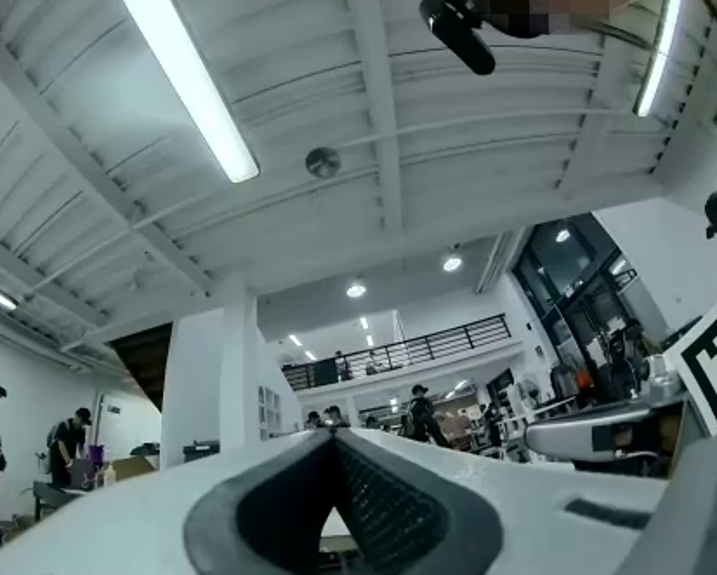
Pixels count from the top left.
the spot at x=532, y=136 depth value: 6.2ft
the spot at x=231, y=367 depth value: 6.1ft
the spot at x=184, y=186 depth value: 5.3ft
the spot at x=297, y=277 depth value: 7.7ft
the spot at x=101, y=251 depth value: 5.8ft
